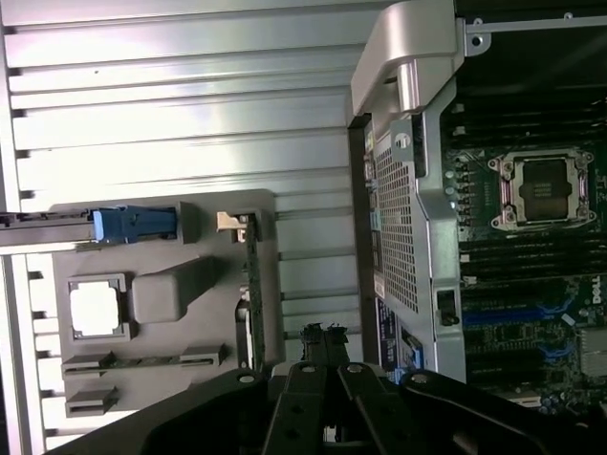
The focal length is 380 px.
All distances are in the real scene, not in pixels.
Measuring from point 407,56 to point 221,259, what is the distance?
0.246 meters

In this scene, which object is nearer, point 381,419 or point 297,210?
point 381,419

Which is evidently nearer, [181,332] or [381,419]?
[381,419]

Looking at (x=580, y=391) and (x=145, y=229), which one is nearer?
(x=145, y=229)

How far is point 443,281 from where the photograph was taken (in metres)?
0.206

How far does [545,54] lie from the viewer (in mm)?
255

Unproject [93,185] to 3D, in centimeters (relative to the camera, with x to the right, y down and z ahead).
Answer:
(-20.8, -4.1, 37.0)

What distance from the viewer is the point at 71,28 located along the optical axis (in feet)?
1.203

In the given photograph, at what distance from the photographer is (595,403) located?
36.3 cm

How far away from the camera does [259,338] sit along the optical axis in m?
0.314

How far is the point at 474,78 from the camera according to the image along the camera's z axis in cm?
31.2

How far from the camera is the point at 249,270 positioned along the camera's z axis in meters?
0.293

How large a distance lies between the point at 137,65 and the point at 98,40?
0.045 m

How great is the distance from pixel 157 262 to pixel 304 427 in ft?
1.055

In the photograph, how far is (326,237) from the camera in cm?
37.2

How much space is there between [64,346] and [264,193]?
247 mm

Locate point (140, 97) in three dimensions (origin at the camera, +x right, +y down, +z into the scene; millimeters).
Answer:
(-160, -128, 368)

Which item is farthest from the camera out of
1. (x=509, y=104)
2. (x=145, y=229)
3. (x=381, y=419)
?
(x=509, y=104)

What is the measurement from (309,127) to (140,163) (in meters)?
0.169

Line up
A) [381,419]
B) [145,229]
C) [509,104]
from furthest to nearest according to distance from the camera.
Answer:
[509,104], [145,229], [381,419]

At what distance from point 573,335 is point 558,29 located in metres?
0.289

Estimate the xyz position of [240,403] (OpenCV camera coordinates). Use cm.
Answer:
(-1.6, 4.5, 9.6)

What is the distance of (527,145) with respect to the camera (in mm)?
354
